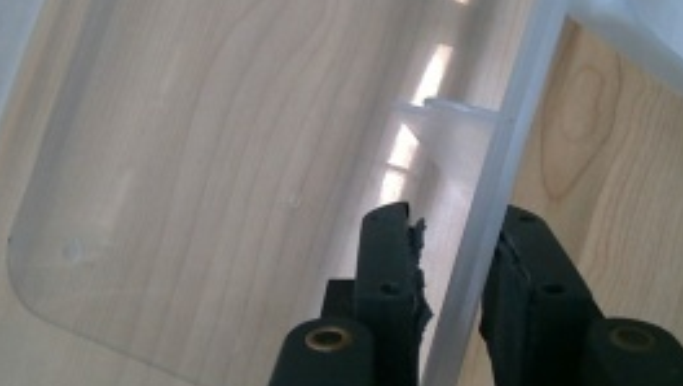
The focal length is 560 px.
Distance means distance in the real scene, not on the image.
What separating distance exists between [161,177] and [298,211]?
58 mm

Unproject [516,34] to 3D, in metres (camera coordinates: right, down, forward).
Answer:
(0.059, -0.053, 0.187)

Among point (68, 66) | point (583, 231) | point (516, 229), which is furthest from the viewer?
point (68, 66)

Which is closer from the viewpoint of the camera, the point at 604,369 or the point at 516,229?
the point at 604,369

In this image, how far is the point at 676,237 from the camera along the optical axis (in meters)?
0.163

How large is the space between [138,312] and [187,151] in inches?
2.49

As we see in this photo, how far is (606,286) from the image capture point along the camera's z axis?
0.168 m

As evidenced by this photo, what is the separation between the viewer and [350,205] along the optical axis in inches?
7.75

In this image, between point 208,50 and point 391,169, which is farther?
point 208,50

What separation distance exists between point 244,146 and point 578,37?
12.2cm

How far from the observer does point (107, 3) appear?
0.241m

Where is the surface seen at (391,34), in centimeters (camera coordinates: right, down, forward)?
(1.8, -5.6, 20.1)

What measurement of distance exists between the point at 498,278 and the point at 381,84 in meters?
0.123

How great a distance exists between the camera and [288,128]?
208mm

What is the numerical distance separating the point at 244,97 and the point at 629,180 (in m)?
0.138

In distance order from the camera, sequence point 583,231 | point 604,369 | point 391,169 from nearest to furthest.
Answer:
point 604,369 → point 583,231 → point 391,169

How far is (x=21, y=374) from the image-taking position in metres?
0.230

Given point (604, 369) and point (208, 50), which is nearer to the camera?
point (604, 369)

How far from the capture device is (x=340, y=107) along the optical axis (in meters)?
0.203

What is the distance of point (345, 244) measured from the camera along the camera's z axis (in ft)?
0.640

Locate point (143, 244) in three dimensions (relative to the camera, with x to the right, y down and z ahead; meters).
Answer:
(-0.075, 0.020, 0.220)

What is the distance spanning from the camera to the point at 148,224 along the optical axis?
22.0 centimetres

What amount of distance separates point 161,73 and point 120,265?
0.076 metres
